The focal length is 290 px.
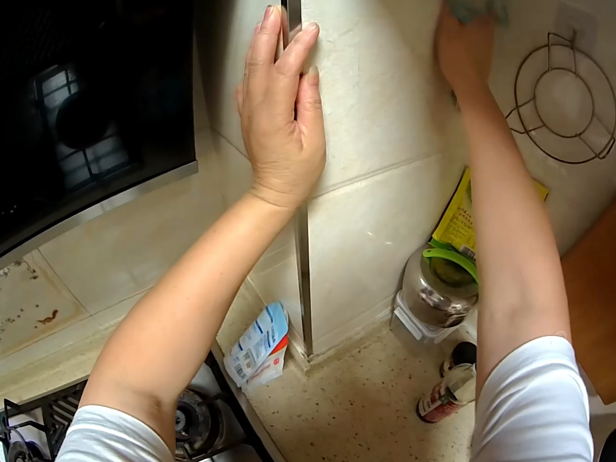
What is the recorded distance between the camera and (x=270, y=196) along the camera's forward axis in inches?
8.88

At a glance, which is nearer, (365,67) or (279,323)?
(365,67)

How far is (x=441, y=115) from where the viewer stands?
0.311m

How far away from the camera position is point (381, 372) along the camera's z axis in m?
0.523

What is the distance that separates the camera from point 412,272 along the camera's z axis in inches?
17.54

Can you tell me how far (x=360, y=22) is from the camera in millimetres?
191

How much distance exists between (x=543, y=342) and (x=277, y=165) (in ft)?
0.756

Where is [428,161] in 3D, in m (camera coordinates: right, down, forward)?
(0.159, -0.092, 0.358)

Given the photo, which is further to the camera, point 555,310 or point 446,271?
point 446,271

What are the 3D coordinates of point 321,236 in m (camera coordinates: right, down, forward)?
(0.014, 0.006, 0.322)

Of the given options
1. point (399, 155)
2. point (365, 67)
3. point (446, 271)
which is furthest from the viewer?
point (446, 271)

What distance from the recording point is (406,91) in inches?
10.39

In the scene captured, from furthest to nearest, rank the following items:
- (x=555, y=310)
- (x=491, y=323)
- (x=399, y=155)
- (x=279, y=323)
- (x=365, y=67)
(x=279, y=323)
(x=399, y=155)
(x=365, y=67)
(x=491, y=323)
(x=555, y=310)

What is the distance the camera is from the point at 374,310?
539mm

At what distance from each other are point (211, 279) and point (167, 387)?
0.098 meters

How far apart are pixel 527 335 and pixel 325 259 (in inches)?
9.61

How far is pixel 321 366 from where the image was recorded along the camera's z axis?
21.04 inches

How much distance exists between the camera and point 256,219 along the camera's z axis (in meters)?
0.222

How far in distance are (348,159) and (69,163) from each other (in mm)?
781

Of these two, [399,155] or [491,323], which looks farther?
[399,155]

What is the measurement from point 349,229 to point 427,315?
0.787 feet

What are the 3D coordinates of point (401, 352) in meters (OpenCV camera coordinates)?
(0.195, 0.254, 0.551)

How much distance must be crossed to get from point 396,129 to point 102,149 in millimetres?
780
